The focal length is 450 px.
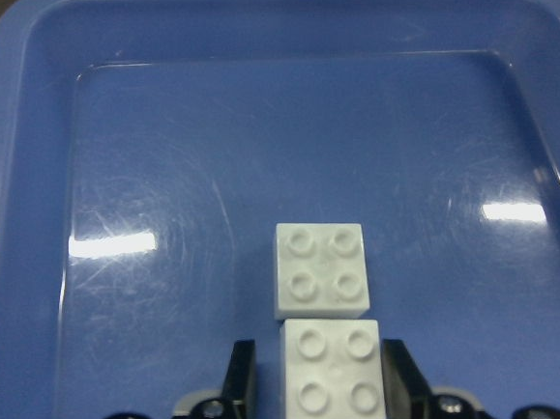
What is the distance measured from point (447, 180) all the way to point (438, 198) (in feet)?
0.036

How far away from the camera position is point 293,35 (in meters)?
0.215

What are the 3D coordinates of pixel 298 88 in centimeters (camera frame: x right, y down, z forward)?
(0.9, -5.9, 21.5)

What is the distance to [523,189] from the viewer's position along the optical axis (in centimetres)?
20.1

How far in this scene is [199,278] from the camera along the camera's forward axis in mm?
174

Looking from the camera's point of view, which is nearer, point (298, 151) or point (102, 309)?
point (102, 309)

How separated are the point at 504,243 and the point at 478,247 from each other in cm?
1.2

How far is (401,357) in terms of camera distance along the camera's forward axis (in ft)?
0.465

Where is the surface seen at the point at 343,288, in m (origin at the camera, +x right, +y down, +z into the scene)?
(0.022, 0.027, 0.156)

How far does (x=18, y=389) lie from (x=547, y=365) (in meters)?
0.188

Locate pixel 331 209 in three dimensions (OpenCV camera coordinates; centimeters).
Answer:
(2.2, 0.0, 19.1)

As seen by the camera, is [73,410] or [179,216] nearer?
[73,410]

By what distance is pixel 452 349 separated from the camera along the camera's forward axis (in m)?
0.170

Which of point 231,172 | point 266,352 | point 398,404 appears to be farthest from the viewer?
point 231,172

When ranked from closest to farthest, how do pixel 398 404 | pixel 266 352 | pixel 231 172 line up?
pixel 398 404
pixel 266 352
pixel 231 172

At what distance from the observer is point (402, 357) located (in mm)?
142

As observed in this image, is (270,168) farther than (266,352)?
Yes

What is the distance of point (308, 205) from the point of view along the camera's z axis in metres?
0.190

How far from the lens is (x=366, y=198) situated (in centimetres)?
19.4

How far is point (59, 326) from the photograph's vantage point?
0.535 ft

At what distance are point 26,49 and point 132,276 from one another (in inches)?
3.97

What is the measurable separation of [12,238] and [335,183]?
0.125 meters

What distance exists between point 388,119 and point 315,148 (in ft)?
0.131
